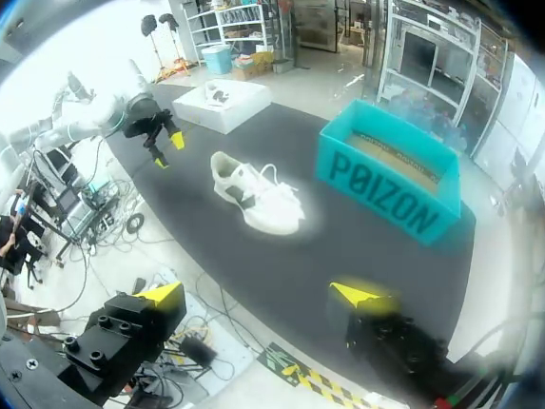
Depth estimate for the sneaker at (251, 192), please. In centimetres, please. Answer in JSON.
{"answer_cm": 46.5}
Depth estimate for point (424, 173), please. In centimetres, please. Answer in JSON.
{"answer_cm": 56.2}
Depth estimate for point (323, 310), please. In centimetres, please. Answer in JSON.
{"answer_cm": 37.9}
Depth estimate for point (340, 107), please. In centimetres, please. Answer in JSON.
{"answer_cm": 229.4}
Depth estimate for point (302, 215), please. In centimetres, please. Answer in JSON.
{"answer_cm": 45.3}
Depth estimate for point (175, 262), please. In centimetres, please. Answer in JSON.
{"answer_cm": 123.8}
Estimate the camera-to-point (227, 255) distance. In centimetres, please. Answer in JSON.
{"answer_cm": 46.5}
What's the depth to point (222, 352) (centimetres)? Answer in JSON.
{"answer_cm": 82.8}
